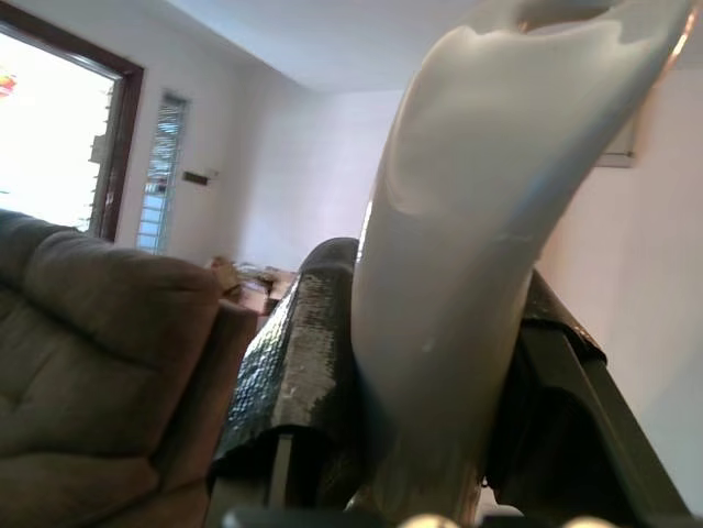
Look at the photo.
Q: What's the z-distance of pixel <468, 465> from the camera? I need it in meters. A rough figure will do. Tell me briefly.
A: Depth: 0.07 m.
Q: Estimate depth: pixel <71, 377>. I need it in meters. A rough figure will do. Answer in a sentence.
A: The depth is 0.97 m.
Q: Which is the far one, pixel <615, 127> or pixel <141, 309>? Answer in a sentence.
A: Pixel <141, 309> is the farther one.
